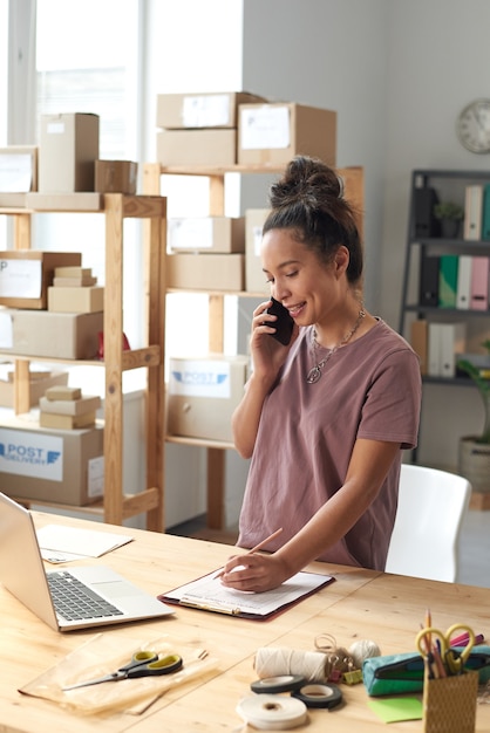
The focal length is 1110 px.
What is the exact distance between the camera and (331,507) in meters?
2.00

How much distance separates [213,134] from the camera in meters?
4.18

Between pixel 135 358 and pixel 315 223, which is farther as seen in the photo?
pixel 135 358

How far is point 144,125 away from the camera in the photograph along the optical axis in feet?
16.1

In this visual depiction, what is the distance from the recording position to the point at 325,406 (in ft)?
6.89

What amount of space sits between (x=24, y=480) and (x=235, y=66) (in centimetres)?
205

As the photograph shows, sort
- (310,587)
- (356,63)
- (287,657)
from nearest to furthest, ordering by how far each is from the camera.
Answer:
(287,657), (310,587), (356,63)

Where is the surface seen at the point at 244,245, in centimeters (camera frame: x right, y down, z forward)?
(0, -47, 433)

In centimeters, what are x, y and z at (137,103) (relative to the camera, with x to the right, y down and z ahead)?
(-47, -115, 487)

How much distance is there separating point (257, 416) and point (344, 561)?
336 millimetres

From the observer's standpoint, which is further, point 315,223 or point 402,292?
point 402,292

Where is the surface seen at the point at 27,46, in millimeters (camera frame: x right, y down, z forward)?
(-830, -1223, 4246)

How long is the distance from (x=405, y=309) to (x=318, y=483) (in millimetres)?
4140

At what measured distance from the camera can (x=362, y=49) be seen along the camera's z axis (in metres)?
5.94

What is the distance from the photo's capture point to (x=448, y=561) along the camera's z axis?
2494mm

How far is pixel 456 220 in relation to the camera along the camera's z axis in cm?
603

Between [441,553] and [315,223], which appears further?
[441,553]

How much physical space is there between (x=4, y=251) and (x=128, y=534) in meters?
1.81

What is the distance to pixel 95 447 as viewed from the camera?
3.84m

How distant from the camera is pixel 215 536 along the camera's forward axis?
15.7 feet

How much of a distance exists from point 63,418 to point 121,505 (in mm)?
357

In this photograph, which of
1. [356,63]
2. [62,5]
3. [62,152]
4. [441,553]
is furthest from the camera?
[356,63]

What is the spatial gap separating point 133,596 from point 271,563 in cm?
24
